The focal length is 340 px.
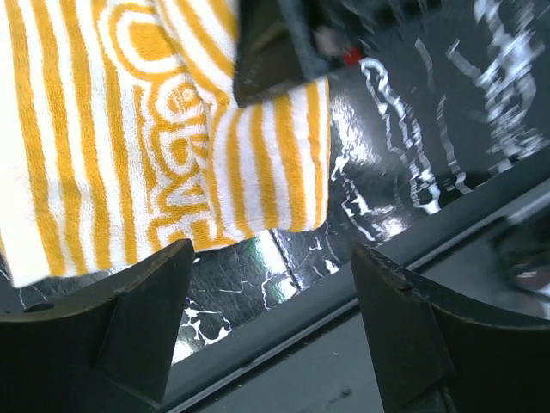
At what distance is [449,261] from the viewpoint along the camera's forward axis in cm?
30.3

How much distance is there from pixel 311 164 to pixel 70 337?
0.515 ft

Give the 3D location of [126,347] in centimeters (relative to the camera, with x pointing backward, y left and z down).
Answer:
(-8.6, 3.9, 3.6)

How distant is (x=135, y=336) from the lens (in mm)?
91

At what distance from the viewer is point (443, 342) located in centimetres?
7.2

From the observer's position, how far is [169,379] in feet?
0.833

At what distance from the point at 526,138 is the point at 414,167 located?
0.123 meters

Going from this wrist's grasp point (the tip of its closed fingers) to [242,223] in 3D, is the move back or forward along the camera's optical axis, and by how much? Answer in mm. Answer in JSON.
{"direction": "forward", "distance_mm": 70}

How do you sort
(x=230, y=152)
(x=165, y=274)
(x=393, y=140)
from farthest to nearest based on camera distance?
(x=393, y=140)
(x=230, y=152)
(x=165, y=274)

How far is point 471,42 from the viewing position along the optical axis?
0.286 m

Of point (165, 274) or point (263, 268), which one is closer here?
point (165, 274)

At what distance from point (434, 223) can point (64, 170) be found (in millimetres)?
288

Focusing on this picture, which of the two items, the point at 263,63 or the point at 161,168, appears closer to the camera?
the point at 263,63

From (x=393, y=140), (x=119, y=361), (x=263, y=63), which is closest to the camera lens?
(x=119, y=361)

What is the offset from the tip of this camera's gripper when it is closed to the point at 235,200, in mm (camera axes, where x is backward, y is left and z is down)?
(-66, 24, -25)

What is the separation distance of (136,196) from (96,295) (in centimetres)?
13.8

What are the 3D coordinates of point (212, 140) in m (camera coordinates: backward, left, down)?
(-0.208, 0.039, -0.043)

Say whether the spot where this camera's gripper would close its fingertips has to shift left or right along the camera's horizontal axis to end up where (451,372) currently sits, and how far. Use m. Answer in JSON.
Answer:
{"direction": "right", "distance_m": 0.038}

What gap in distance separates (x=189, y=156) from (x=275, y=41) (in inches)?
3.79

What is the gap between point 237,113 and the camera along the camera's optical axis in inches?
7.78

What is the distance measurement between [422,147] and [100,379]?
282 mm

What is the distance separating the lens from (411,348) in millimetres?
88

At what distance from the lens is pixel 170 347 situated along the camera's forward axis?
12.2cm

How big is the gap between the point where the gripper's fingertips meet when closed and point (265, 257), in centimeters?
11.4

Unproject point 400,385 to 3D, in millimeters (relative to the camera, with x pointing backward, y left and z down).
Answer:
(-95, -36, 50)

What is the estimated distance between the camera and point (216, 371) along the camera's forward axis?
0.862 ft

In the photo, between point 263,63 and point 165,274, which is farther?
point 263,63
